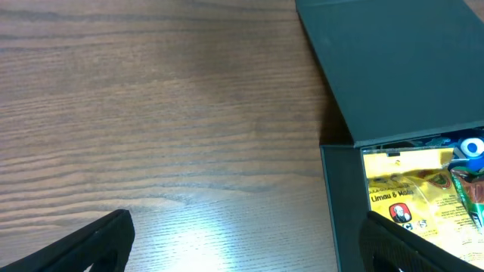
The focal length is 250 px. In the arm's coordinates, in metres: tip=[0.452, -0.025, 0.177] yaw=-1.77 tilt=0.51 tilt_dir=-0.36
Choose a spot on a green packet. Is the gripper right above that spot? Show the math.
Green packet: pixel (467, 180)
Where the gripper would land: (228, 173)
Offset right in the picture ≈ 0.218 m
Offset up in the picture ≈ 0.002 m
Picture right, in the arm's axes = (cos(yaw), sin(yaw)) = (cos(-1.77), sin(-1.77)) = (-0.198, -0.980)
Picture up, in the arm's axes = (-sin(yaw), cos(yaw)) = (0.980, -0.198)
Move = offset right × picture right + offset up × picture up = 0.218 × (-0.198, -0.980) + 0.002 × (0.980, -0.198) = (-0.041, -0.214) m
Target = tip + move = (0.452, -0.025) + (-0.041, -0.214) = (0.411, -0.239) m
Length of the move = √((-0.041)² + (-0.214)²) = 0.218 m
Lined up (within 0.02 m)? 0.218 ≥ 0.02, so no
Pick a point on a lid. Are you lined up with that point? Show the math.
Lid: pixel (398, 47)
Where the gripper would land: (228, 173)
Offset right in the picture ≈ 0.175 m
Offset up in the picture ≈ 0.136 m
Picture right, in the arm's axes = (cos(yaw), sin(yaw)) = (cos(-1.77), sin(-1.77)) = (-0.198, -0.980)
Picture up, in the arm's axes = (-sin(yaw), cos(yaw)) = (0.980, -0.198)
Move = offset right × picture right + offset up × picture up = 0.175 × (-0.198, -0.980) + 0.136 × (0.980, -0.198) = (0.099, -0.198) m
Target = tip + move = (0.452, -0.025) + (0.099, -0.198) = (0.551, -0.223) m
Length of the move = √(0.099² + (-0.198)²) = 0.221 m
Lined up (within 0.02 m)? 0.221 ≥ 0.02, so no
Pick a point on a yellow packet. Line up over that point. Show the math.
Yellow packet: pixel (414, 197)
Where the gripper would land: (228, 173)
Offset right in the picture ≈ 0.165 m
Offset up in the picture ≈ -0.014 m
Picture right, in the arm's axes = (cos(yaw), sin(yaw)) = (cos(-1.77), sin(-1.77)) = (-0.198, -0.980)
Picture up, in the arm's axes = (-sin(yaw), cos(yaw)) = (0.980, -0.198)
Move = offset right × picture right + offset up × picture up = 0.165 × (-0.198, -0.980) + (-0.014) × (0.980, -0.198) = (-0.046, -0.159) m
Target = tip + move = (0.452, -0.025) + (-0.046, -0.159) = (0.406, -0.184) m
Length of the move = √((-0.046)² + (-0.159)²) = 0.166 m
Lined up before the move (within 0.02 m)? 0.166 ≥ 0.02, so no
